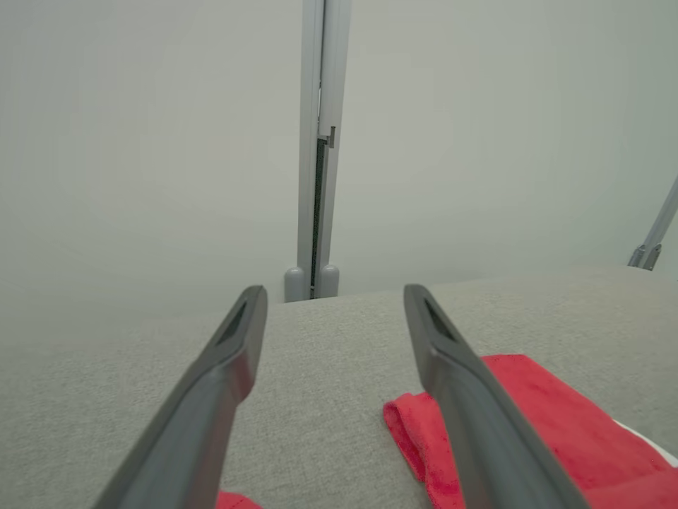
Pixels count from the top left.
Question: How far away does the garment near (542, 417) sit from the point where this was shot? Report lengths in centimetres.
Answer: The camera is 20 centimetres from the garment near (542, 417).

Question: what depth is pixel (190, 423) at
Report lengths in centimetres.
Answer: 6 centimetres, roughly.

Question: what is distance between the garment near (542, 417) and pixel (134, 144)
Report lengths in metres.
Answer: Roughly 0.58 metres.

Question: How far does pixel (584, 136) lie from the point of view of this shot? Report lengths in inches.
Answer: Approximately 30 inches.

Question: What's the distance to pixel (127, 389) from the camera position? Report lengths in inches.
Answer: Depth: 10 inches.

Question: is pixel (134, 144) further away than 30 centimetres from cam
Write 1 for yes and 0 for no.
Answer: 1

